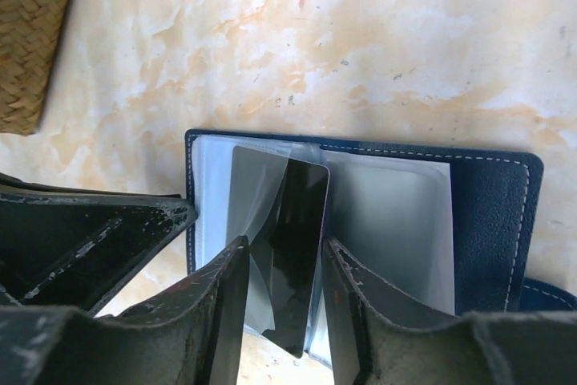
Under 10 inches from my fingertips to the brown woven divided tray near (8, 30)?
yes
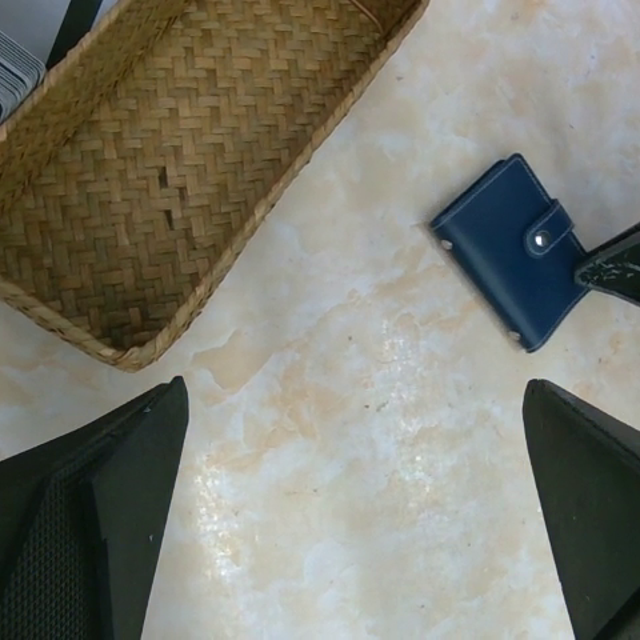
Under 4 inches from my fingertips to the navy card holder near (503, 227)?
no
